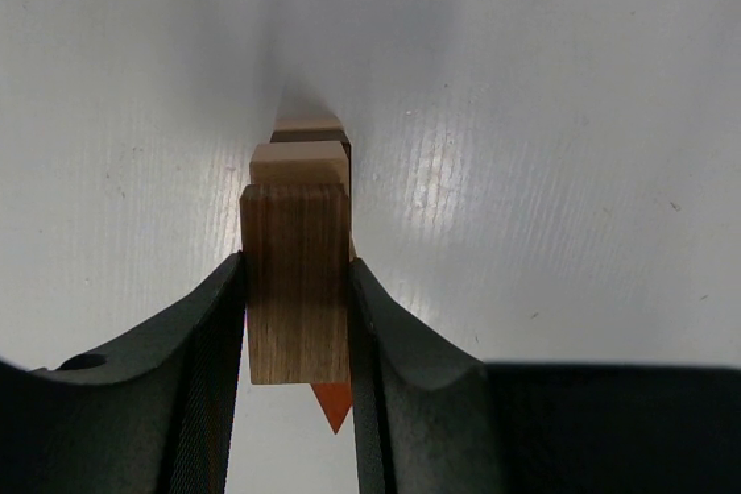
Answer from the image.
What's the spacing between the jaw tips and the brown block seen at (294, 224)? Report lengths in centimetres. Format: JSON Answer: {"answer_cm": 1.4}
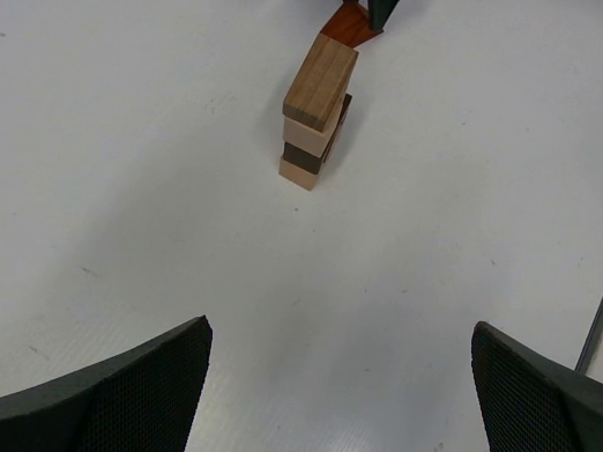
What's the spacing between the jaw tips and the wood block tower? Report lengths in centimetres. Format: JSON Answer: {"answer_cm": 18.8}
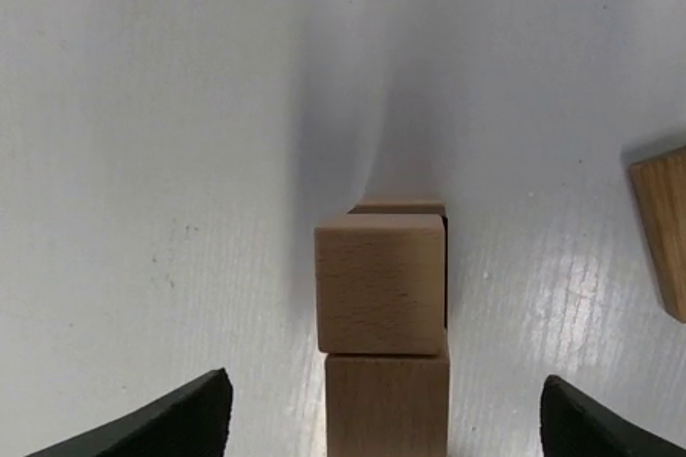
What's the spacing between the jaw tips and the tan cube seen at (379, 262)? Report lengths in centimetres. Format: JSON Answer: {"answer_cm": 3.9}
